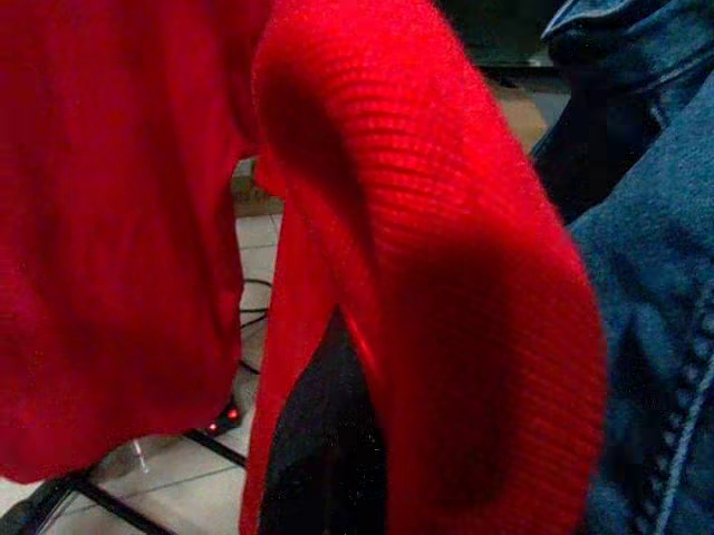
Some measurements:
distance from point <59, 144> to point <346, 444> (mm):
376
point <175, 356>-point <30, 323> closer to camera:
point <30, 323>
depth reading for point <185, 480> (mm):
755
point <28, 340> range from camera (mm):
422
